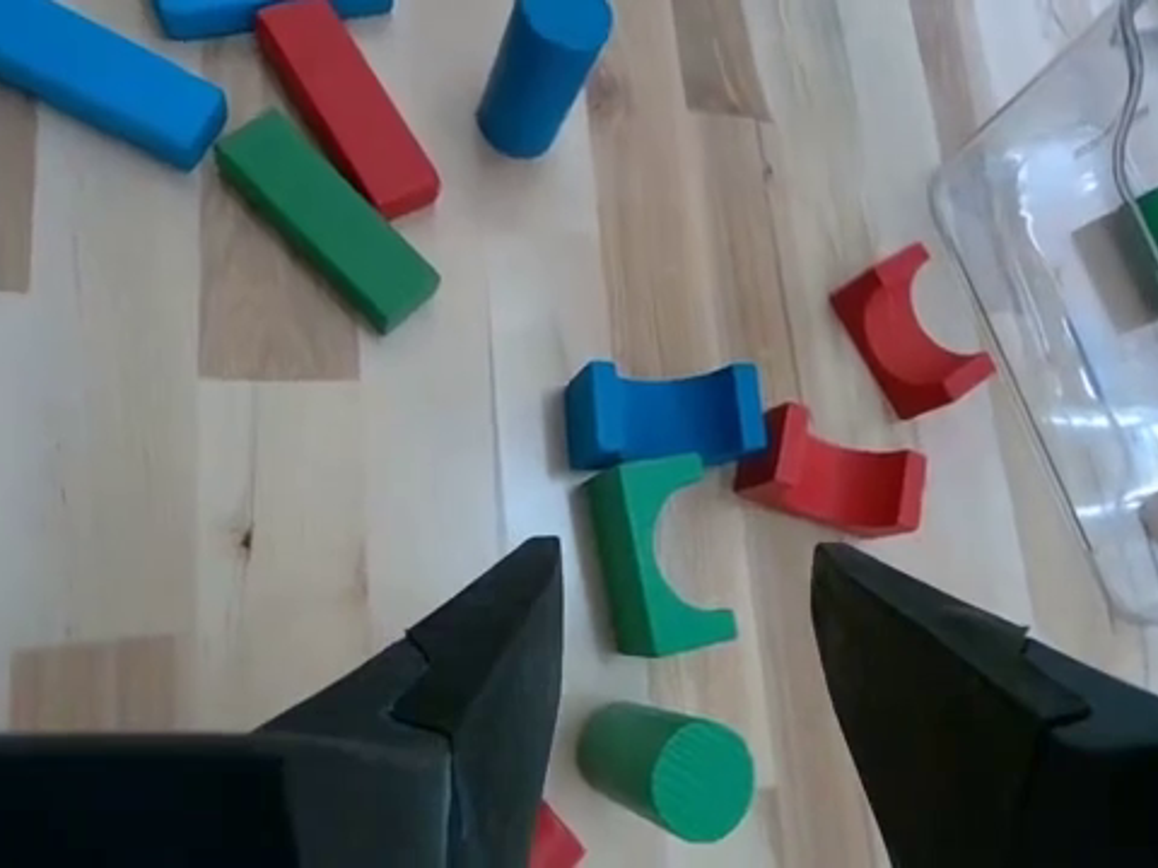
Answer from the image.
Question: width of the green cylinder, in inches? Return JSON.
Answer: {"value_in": 1.1}

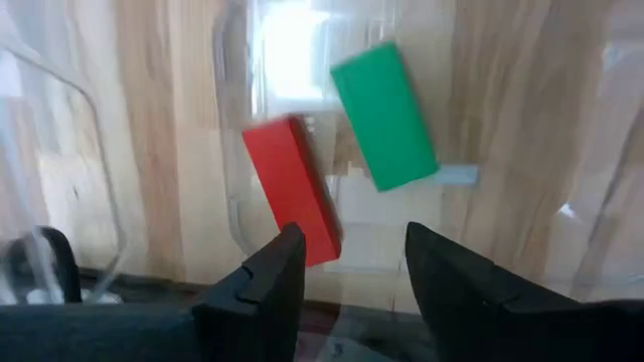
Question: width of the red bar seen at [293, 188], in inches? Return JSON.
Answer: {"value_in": 1.3}

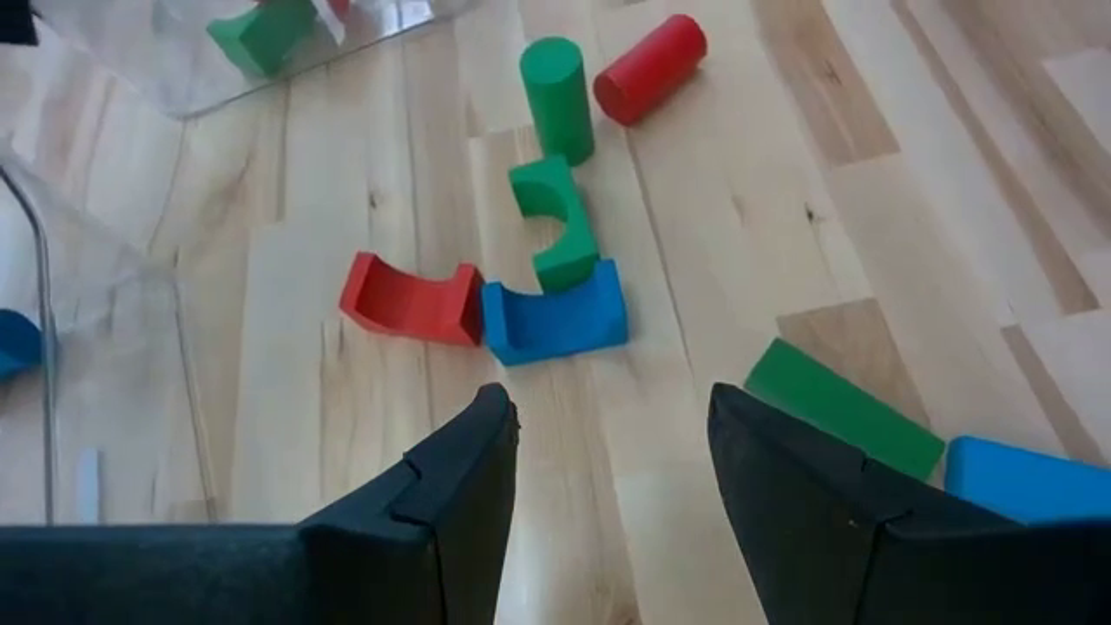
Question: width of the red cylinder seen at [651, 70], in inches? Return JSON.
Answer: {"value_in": 1.3}

